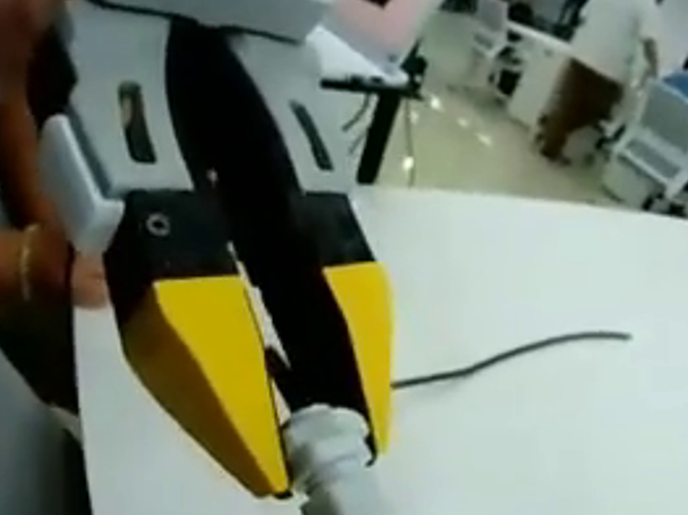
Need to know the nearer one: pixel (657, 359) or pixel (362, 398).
pixel (362, 398)
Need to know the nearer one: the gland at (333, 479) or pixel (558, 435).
the gland at (333, 479)
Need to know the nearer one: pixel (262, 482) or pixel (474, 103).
pixel (262, 482)
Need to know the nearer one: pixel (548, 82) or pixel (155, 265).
pixel (155, 265)
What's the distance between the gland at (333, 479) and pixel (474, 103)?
446.1 cm
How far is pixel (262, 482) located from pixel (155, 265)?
5.0 cm
